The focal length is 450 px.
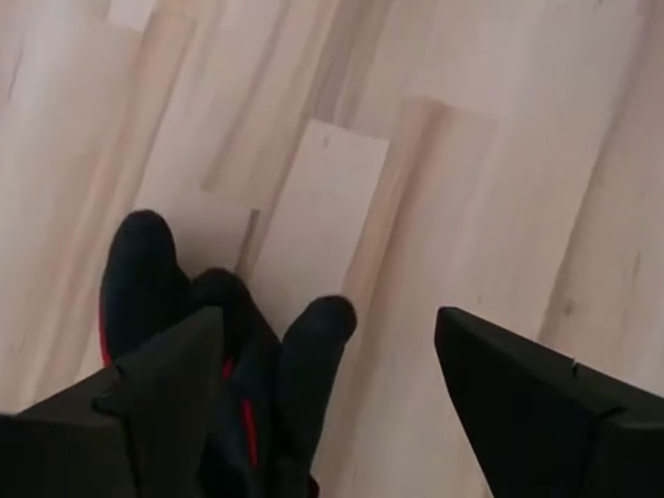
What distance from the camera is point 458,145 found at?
220 millimetres

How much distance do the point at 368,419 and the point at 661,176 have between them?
17.7 cm

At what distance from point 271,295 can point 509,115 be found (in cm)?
14.3

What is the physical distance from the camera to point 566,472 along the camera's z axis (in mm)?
66

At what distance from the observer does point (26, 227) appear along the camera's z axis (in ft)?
0.716

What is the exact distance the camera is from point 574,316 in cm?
21.6

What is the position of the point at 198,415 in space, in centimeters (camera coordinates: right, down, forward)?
(-2.6, 3.3, 8.5)

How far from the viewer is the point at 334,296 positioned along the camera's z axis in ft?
0.544

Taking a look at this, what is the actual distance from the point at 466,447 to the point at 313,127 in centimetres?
16.8

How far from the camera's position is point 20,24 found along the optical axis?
0.224 metres

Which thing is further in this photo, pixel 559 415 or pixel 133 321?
pixel 133 321

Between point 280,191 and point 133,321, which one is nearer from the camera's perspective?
point 133,321

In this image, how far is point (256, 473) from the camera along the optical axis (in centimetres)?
15.9

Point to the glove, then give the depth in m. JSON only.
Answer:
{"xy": [311, 363], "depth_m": 0.165}

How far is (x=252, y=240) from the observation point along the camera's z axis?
218mm

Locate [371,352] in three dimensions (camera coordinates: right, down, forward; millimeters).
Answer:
(18, 49, 215)

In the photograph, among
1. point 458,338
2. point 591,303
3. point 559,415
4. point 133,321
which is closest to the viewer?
point 559,415
